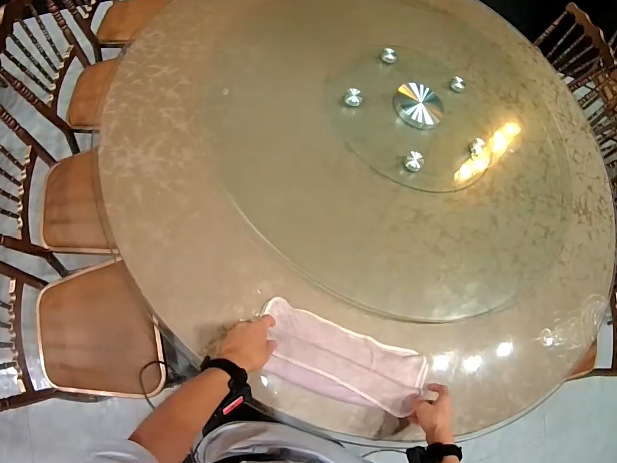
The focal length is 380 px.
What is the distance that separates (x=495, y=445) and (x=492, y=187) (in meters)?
1.360

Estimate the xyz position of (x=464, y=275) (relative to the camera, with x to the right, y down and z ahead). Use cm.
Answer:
(34.9, 9.5, 79.0)

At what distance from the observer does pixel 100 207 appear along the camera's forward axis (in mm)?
694

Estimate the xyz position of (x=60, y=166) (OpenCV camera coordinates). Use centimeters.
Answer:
(-79.1, -22.2, 101.2)

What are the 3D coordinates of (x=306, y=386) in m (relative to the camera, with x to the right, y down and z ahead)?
(-0.004, 0.278, 0.642)

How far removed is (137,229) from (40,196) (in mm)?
967

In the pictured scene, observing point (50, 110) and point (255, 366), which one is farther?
point (50, 110)

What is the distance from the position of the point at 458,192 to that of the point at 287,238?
17.38 inches

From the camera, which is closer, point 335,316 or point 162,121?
point 335,316

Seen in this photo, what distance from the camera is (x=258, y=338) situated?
22.00 inches

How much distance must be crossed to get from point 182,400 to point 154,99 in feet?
2.257

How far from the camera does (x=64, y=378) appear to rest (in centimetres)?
80.1

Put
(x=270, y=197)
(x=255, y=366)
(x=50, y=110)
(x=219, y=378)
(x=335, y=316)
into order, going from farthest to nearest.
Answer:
(x=50, y=110) > (x=270, y=197) > (x=335, y=316) > (x=255, y=366) > (x=219, y=378)

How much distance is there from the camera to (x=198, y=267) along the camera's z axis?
692mm

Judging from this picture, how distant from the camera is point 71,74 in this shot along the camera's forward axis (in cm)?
159.1

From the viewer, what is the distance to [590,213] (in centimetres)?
100.7

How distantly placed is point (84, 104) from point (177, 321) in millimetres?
975

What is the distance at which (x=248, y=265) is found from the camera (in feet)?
2.325

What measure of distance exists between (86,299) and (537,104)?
5.082 ft

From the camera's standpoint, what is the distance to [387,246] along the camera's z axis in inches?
30.47

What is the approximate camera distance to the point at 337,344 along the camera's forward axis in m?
0.678

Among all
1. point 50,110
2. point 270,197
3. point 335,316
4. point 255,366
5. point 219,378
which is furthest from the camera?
point 50,110

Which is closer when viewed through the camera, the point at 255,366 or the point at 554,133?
the point at 255,366
